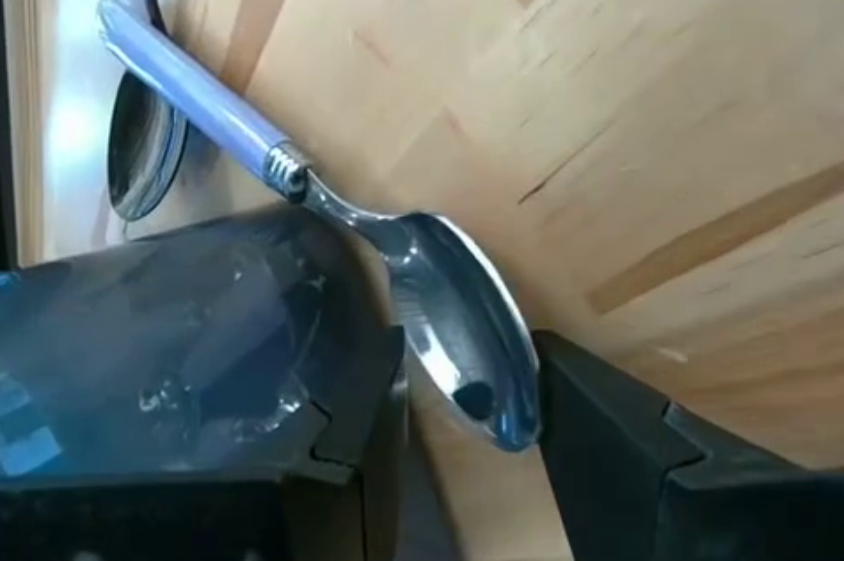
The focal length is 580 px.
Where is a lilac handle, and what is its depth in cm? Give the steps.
Position in the image: (151, 55)
Edges: (173, 103), (202, 67)
Apparent size = √((202 - 173)² + (103 - 67)²) = 46 px
Real size ≈ 1.2 cm
Distance = focal length × real size / apparent size = 580 × 1.2 / 46 = 15.1 cm
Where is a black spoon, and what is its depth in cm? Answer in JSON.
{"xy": [146, 121], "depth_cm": 16.8}
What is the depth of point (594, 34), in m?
0.082
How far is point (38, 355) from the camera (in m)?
0.096
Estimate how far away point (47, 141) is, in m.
0.274
